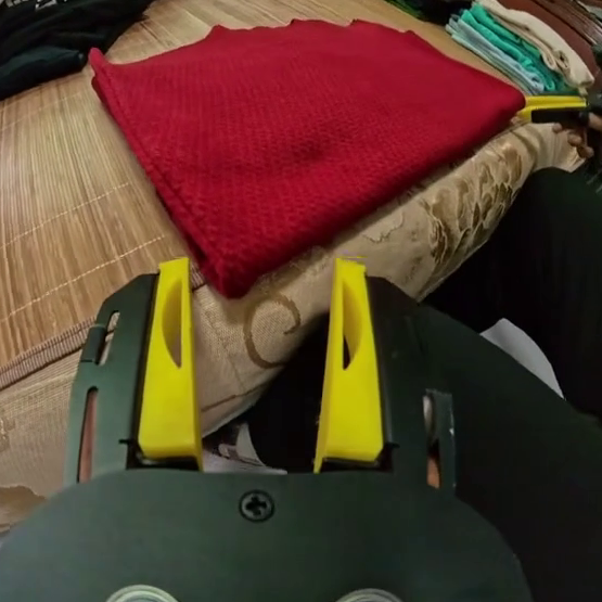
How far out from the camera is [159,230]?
253mm

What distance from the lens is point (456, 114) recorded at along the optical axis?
379 millimetres

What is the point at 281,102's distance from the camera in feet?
0.999

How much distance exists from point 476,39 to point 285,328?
112.3cm

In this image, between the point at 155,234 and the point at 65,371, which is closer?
the point at 65,371

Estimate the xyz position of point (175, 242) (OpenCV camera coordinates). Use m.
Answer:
(-0.111, -0.051, 0.252)

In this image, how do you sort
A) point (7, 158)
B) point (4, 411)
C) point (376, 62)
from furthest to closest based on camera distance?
1. point (376, 62)
2. point (7, 158)
3. point (4, 411)

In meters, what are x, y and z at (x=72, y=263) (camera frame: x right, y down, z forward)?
(-0.204, -0.030, 0.222)

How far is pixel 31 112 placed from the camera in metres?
0.283

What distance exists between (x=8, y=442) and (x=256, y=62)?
53.9cm

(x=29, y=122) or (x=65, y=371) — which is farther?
(x=29, y=122)

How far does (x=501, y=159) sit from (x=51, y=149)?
690 mm

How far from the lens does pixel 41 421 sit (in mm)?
185

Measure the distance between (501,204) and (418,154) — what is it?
27.4cm

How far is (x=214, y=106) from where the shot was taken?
281 millimetres

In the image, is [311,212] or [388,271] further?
[388,271]

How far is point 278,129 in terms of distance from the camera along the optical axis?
0.279m

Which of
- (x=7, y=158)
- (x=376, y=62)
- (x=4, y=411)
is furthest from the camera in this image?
(x=376, y=62)

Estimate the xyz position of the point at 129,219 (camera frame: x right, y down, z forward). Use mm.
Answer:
(-161, -75, 251)

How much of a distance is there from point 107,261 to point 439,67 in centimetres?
66.4

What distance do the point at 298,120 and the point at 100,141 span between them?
9.47 inches

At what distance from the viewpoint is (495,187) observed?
42.7 centimetres

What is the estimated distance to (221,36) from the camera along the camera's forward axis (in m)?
0.409
